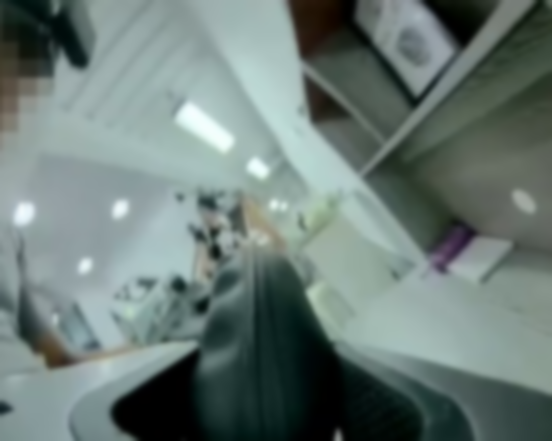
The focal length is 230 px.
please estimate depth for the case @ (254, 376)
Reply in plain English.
The estimated depth of the case @ (254, 376) from the camera is 0.07 m.
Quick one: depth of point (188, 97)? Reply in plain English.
The distance from the camera to point (188, 97) is 2.32 m.
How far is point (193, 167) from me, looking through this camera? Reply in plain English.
The distance between the lens and point (193, 167) is 3.11 m.
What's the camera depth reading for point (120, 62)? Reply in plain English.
The photo places point (120, 62) at a depth of 1.45 m.
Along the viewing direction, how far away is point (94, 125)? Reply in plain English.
Point (94, 125) is at a depth of 1.58 m.
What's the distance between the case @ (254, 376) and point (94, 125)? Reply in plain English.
distance from the case @ (254, 376) to point (94, 125) is roughly 2.29 m
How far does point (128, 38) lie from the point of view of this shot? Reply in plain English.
By my estimate, point (128, 38) is 1.33 m from the camera.
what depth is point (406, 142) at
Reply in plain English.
The distance from the camera to point (406, 142) comes out to 0.51 m.
